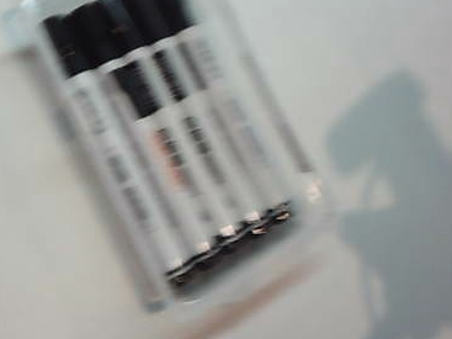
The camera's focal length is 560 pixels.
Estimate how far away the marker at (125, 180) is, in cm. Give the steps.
Physical span ≈ 13.3 cm
Endpoints: (47, 18), (170, 274)
Span in pixels = √((170 - 47)² + (274 - 18)²) = 284 px
Distance from the camera = focal length × physical span / span in pixels = 560 × 13.3 / 284 = 26.2 cm
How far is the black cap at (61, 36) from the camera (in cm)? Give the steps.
Physical span ≈ 3.0 cm
Endpoints: (51, 16), (79, 72)
Span in pixels = √((79 - 51)² + (72 - 16)²) = 63 px
Distance from the camera = focal length × physical span / span in pixels = 560 × 3.0 / 63 = 26.7 cm
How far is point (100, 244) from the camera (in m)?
0.27
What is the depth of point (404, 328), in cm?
30.8
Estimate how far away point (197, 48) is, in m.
0.29
